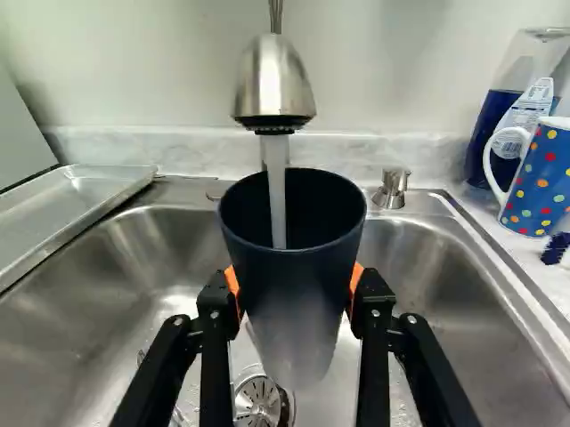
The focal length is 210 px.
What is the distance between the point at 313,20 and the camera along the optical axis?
320 mm

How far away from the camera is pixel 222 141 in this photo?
0.417m

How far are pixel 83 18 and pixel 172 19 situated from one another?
16.5 centimetres

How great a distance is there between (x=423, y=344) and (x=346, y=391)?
0.944 ft

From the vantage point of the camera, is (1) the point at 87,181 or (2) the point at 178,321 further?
(1) the point at 87,181

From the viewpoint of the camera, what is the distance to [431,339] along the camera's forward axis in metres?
0.107

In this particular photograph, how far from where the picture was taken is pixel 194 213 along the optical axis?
0.354m

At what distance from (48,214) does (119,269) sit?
0.488 feet

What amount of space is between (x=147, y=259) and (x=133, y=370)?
17.7 centimetres

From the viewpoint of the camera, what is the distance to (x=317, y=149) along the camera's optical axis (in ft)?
1.330

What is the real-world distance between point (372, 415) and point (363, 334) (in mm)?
37

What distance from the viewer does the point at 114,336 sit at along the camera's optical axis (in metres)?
0.338

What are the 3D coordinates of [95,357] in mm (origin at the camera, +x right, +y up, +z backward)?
(-297, -204, -310)

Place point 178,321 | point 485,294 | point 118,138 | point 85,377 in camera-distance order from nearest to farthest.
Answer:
1. point 178,321
2. point 485,294
3. point 85,377
4. point 118,138

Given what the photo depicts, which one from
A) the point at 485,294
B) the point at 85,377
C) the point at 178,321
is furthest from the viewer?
the point at 85,377

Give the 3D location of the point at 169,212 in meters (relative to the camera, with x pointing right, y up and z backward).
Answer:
(-0.208, 0.017, -0.358)

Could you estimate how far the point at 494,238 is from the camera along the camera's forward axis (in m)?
0.282

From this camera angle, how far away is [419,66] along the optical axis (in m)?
0.339

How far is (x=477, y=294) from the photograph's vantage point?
241mm

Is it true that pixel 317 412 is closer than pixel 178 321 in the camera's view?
No

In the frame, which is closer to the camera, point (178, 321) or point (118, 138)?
point (178, 321)

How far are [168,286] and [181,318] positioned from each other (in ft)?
1.158

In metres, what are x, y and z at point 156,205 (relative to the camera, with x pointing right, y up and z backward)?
(-0.232, 0.028, -0.359)
